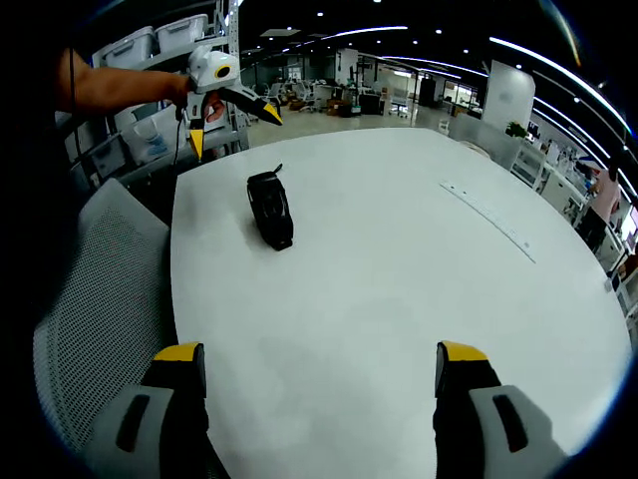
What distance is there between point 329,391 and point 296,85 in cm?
583.5

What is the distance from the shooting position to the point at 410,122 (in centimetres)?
409.0

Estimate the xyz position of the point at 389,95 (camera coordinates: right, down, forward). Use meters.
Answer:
(1.686, -3.832, 4.147)

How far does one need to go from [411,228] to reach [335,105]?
188.48 inches

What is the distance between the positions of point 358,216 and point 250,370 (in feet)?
0.90

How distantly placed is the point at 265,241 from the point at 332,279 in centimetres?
11.4

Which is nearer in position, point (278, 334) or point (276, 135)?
point (278, 334)

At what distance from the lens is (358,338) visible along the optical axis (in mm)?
203

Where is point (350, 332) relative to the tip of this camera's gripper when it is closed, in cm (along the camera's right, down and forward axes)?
(2.5, 2.8, 8.2)

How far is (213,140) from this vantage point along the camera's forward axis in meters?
0.87

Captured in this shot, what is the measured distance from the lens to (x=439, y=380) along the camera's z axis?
3.11 inches

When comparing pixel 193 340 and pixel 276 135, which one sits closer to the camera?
pixel 193 340

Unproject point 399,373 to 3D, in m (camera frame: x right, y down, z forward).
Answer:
(0.076, 0.127, 0.173)

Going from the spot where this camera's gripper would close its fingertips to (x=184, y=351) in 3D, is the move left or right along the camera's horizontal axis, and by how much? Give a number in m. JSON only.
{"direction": "left", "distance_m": 0.079}

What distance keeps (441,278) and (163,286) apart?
40.7 cm

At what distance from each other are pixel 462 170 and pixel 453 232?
0.37 m

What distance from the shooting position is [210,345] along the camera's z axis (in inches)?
7.42

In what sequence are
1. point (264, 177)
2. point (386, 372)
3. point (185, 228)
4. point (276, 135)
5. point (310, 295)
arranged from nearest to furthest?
point (386, 372) < point (310, 295) < point (264, 177) < point (185, 228) < point (276, 135)

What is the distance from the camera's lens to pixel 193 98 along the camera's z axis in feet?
0.74

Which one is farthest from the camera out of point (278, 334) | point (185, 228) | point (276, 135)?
point (276, 135)

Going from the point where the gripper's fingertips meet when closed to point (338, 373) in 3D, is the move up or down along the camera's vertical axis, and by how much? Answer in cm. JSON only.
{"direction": "down", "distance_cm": 6.0}

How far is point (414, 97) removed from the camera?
432.2 centimetres

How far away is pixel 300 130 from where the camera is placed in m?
3.22

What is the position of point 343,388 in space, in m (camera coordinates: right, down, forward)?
(0.020, 0.134, 0.166)

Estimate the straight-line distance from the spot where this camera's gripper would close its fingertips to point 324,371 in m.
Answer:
0.08

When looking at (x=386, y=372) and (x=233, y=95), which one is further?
(x=233, y=95)

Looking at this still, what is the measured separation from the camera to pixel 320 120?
3772mm
